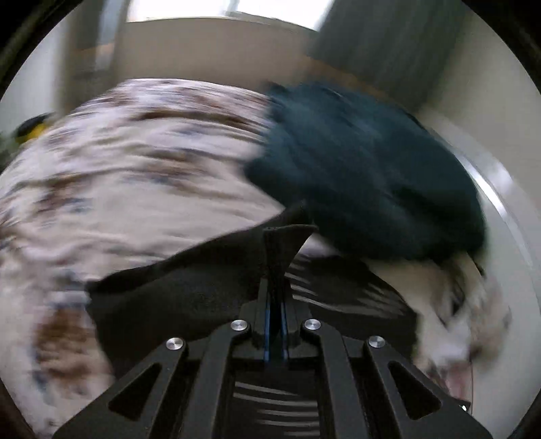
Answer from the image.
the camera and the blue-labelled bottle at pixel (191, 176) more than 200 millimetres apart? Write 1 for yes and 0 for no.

Not in view.

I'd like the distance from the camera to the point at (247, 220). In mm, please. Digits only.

414

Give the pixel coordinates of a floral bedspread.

(135, 176)

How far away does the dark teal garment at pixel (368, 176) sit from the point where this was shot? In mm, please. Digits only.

395

